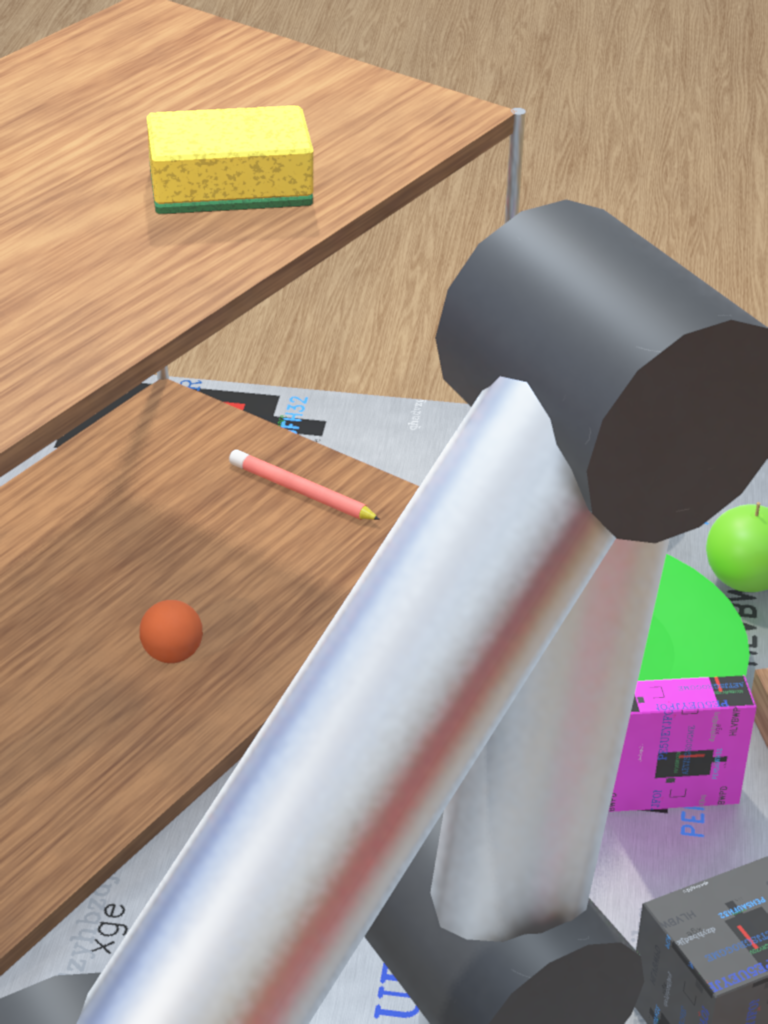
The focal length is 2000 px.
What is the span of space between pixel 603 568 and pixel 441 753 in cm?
10.4

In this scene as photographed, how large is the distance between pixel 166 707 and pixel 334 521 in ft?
0.71

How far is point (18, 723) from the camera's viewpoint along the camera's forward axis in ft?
3.99

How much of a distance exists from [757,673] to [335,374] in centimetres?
149.2

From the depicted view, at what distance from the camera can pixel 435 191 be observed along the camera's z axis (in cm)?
308.6

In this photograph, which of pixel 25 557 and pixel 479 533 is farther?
pixel 25 557

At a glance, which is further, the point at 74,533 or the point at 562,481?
the point at 74,533

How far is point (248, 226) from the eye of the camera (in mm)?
1086

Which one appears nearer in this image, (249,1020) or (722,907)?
(249,1020)

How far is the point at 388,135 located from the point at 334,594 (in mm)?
313

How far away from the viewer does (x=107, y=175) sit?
113.0 centimetres

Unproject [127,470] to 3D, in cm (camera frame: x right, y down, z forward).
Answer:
(-18.3, -3.0, 142.7)

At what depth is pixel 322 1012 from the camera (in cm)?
106.1

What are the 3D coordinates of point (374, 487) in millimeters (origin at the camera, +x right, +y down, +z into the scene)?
(-7, -17, 1416)

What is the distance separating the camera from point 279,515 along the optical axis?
1388mm

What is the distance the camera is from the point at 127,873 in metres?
1.14

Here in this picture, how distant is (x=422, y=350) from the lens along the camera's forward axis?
8.922 feet
